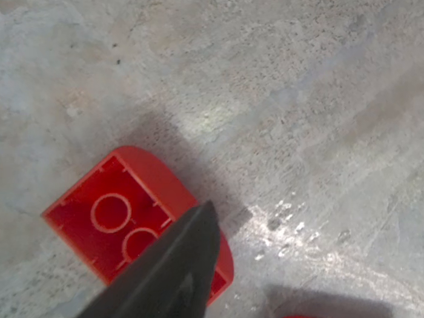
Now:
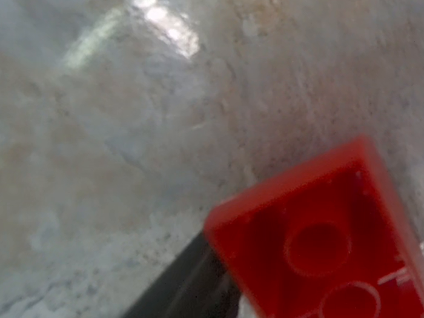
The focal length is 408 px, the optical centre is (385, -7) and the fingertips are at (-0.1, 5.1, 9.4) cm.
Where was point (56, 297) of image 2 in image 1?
out of view
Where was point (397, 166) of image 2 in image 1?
[184, 167]
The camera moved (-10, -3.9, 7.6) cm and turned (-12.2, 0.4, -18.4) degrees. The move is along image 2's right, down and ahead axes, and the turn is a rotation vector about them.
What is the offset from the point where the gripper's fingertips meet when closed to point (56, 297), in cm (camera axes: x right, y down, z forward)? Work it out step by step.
Same point in image 1: out of view, so can't triangulate
Depth by eye ≈ 9.9 cm
Right of the camera ≈ -8.0 cm
Down from the camera ≈ 6.9 cm
From the fingertips = (right, down, depth) - fingertips = (-8.0, 6.9, 9.9) - (-0.1, 5.1, 9.4) = (-7.9, 1.8, 0.5) cm
Between the fingers? no
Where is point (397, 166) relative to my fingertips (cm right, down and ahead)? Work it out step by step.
Same point in image 1: (184, 167)
Lens distortion: small
Without the rotation = (184, 167) rotated by (12.2, -0.4, 18.4) degrees = (161, 6)
Disparity in x = 161 - 397 = -236 px
Pixels from centre = 161 - 385 = -224 px
Depth = (focal length × move right - pixels from centre × move ahead) / disparity = (408 × (-10) - (-224) × 7.6) / (-236) = (-4080 - (-1702.4)) / (-236) = -2377.6 / (-236) = 10.1 cm
Right of the camera ≈ 0.3 cm
Down from the camera ≈ 4.0 cm
From the fingertips = (right, down, depth) - fingertips = (0.3, 4.0, 10.1) - (-0.1, 5.1, 9.4) = (0.4, -1.1, 0.7) cm
Between the fingers? maybe
